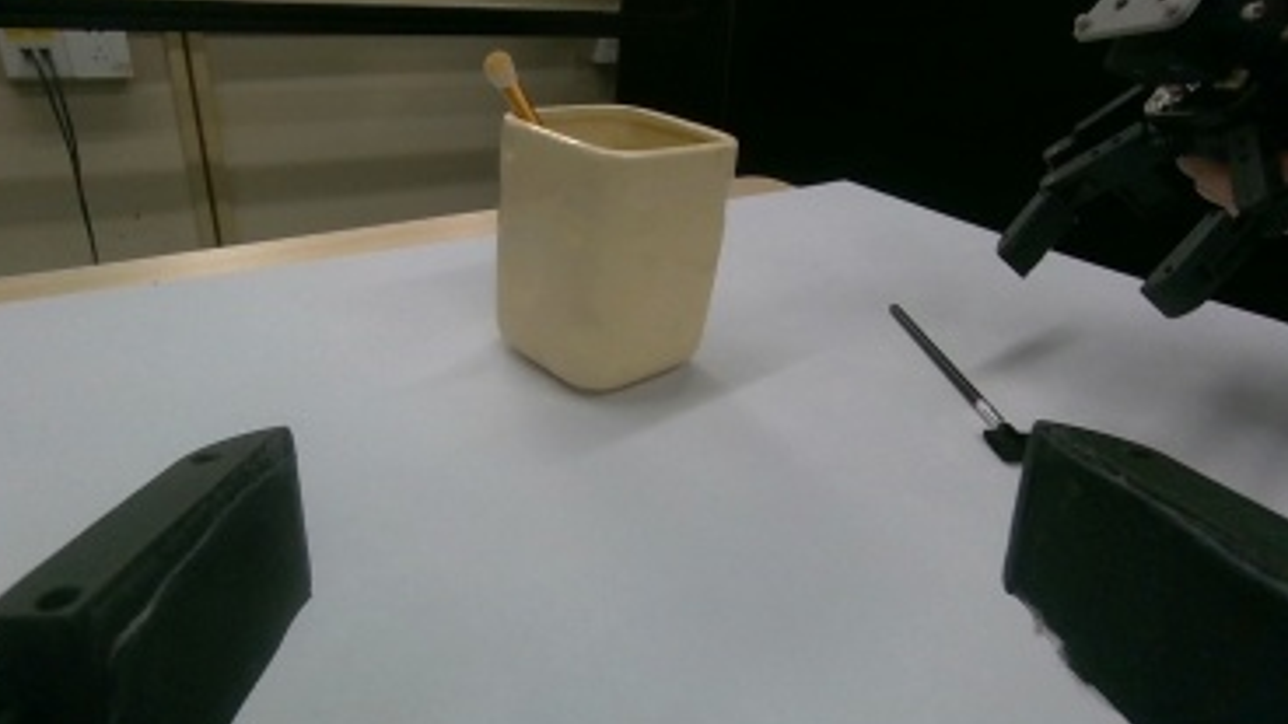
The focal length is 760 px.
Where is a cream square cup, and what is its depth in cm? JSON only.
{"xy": [614, 173], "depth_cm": 28.8}
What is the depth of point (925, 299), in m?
0.49
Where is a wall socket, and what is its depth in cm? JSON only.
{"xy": [89, 50], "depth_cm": 116.1}
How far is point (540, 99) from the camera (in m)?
1.78
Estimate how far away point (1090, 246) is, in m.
1.07
